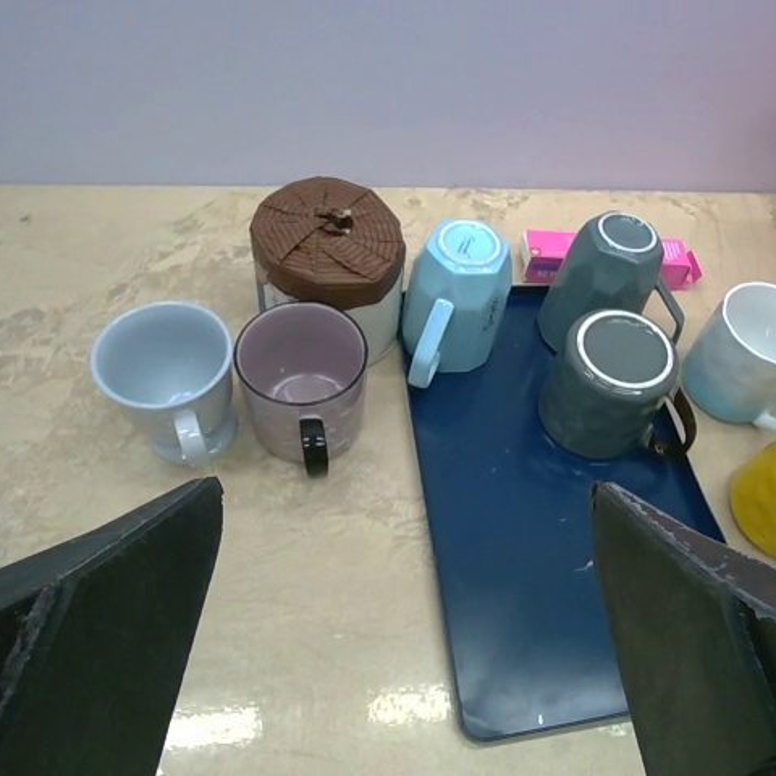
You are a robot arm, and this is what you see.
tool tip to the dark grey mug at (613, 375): 32.1 centimeters.
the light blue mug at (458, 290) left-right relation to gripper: Right.
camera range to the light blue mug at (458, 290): 45.7 centimeters.
